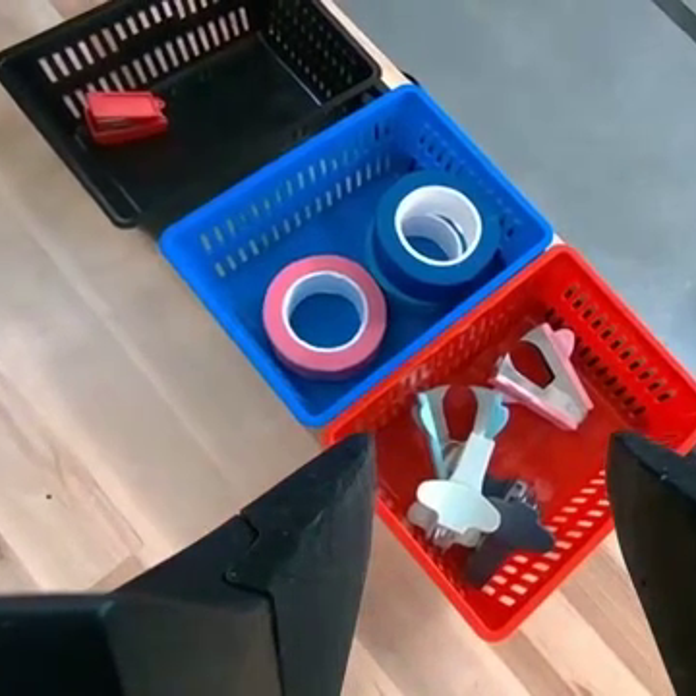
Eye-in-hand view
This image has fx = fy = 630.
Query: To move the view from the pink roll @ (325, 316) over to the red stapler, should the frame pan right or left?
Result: left
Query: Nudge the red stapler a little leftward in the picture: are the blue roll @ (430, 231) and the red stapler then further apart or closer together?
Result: further apart
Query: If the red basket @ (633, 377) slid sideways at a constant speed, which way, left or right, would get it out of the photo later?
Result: left
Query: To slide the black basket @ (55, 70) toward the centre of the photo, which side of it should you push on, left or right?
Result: left
